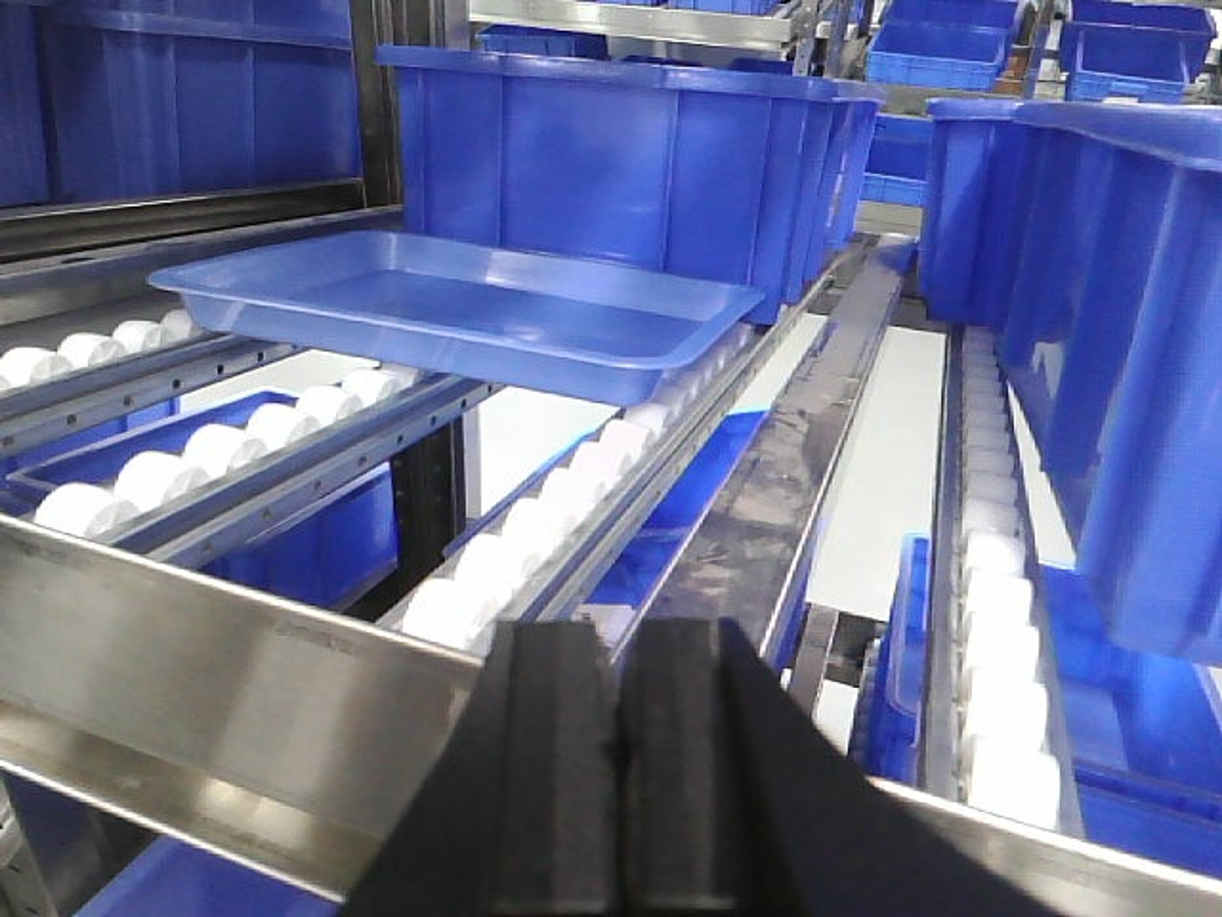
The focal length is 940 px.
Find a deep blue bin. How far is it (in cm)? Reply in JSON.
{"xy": [673, 170], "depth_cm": 68.7}
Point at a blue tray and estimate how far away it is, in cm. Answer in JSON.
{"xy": [548, 323], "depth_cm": 64.2}
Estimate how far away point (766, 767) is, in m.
0.081
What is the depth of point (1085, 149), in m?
0.490
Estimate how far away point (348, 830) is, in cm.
28.7
